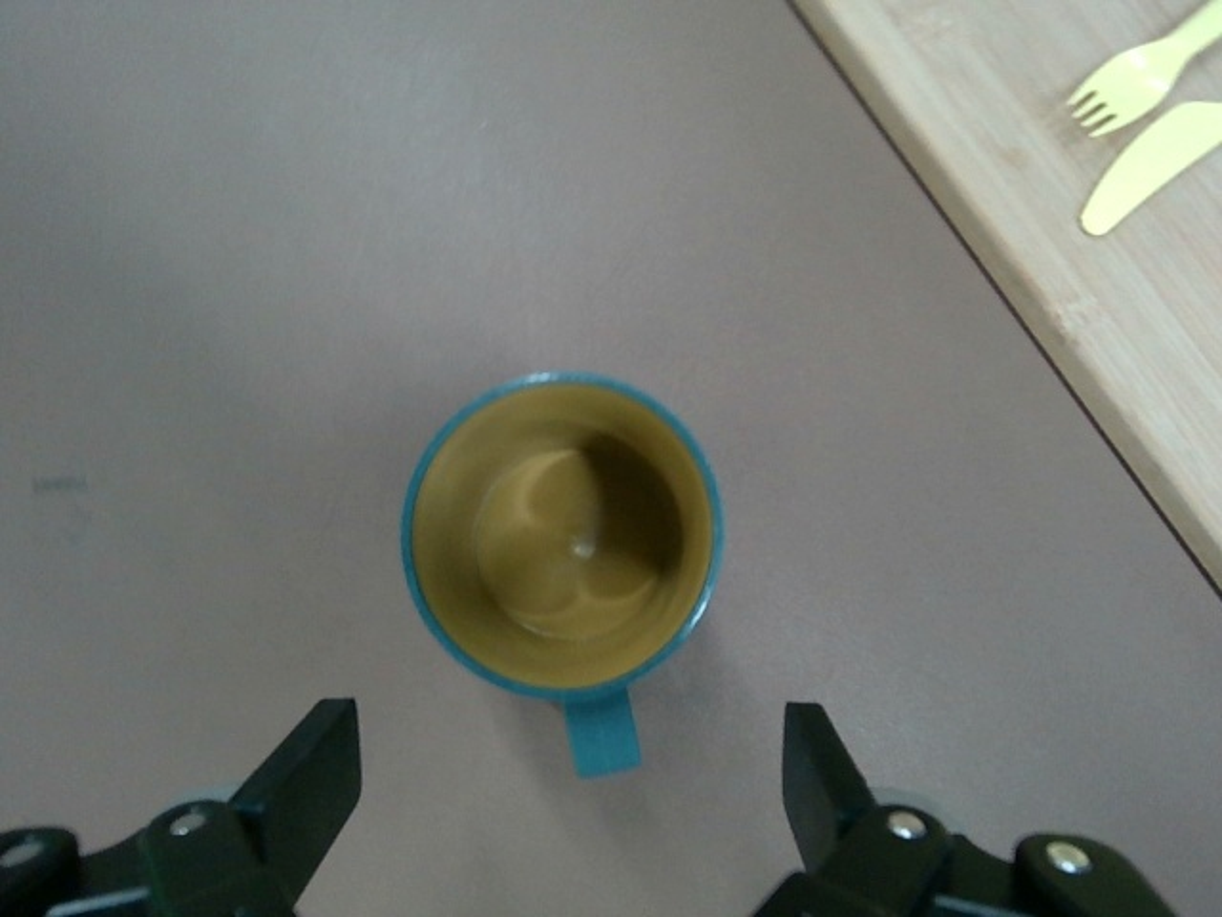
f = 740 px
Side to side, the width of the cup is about 83 millimeters.
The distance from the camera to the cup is 282 millimeters.
